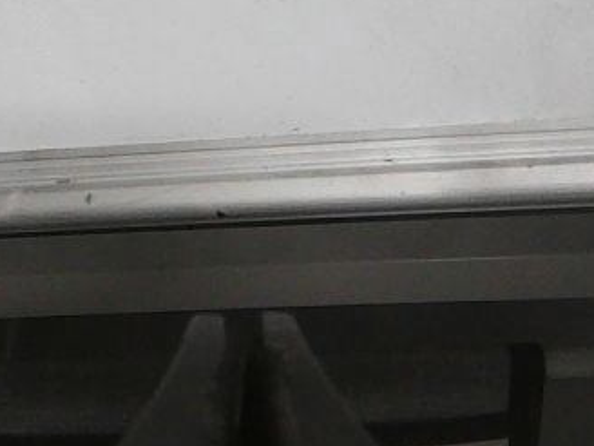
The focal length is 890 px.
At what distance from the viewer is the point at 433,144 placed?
219 millimetres

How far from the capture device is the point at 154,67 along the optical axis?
0.221m

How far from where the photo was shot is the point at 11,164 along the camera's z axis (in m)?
0.226

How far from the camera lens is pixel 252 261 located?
224 mm

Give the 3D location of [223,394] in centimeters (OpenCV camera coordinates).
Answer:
(-0.7, 1.7, 9.3)

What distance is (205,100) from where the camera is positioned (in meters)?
0.221

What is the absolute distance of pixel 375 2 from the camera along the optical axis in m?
0.216

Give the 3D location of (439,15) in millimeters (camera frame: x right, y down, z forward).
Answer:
(35, -50, 216)

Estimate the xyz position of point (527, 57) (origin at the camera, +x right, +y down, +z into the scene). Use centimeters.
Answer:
(5.5, -4.0, 21.5)

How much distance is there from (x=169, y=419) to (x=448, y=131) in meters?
0.147

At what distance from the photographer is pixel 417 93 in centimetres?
21.8

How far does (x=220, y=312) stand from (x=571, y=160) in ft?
0.316

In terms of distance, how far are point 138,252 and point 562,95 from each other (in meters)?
0.110

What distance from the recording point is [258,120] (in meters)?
0.221

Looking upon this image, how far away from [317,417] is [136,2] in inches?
6.16

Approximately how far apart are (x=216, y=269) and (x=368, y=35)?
7.0 cm

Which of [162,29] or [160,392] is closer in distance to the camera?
[160,392]

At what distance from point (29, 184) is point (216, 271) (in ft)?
0.174

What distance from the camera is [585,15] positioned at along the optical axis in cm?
21.3

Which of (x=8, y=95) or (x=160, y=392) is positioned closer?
(x=160, y=392)
